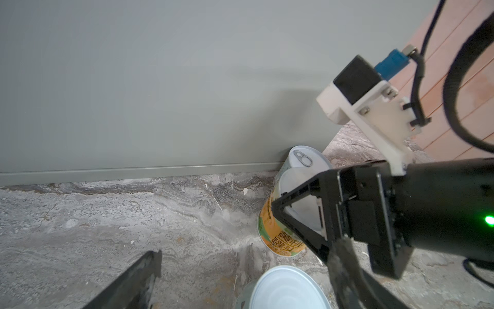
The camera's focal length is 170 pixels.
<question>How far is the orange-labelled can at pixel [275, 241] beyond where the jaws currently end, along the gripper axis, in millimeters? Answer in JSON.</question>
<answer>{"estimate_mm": 89}</answer>
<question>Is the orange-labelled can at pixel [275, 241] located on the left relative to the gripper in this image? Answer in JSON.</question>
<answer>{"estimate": false}</answer>
